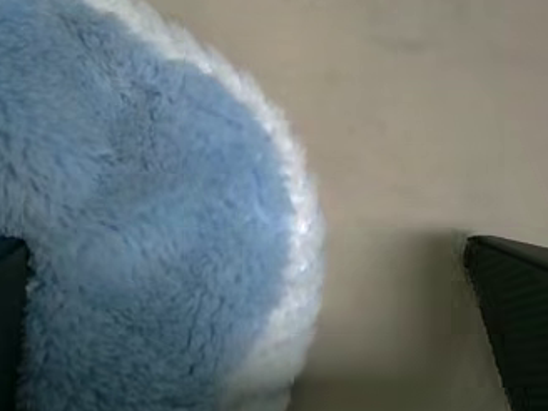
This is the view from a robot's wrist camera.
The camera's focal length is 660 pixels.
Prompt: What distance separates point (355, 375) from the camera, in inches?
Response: 4.1 in

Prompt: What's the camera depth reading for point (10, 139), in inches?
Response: 3.5 in

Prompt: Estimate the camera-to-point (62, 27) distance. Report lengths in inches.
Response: 3.8 in

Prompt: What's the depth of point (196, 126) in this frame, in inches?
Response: 3.8 in

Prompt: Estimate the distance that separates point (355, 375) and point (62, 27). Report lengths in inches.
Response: 2.7 in

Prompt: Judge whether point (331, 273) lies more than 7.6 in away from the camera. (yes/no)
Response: no

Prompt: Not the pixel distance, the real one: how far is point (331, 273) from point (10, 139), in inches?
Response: 2.1 in

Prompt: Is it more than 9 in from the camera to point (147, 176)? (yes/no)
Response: no

